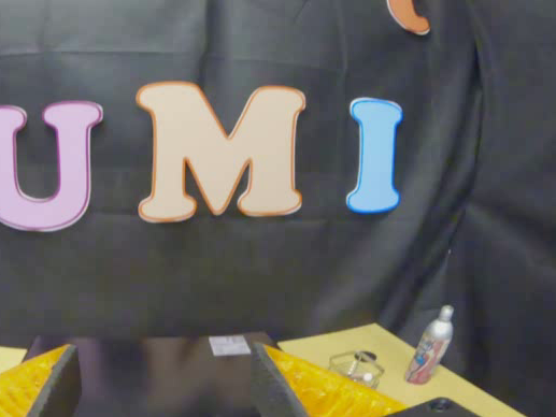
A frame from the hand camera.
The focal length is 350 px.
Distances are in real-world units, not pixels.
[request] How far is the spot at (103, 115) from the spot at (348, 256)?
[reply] 65.2 cm.
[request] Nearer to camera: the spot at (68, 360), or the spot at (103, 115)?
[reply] The spot at (68, 360).
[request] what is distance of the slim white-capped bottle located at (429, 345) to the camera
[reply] 59.9 cm.
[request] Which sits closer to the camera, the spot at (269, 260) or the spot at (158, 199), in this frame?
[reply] The spot at (158, 199).
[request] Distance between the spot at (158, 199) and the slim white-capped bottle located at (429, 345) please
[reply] 63.1 cm.
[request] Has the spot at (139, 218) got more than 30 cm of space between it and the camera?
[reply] Yes.
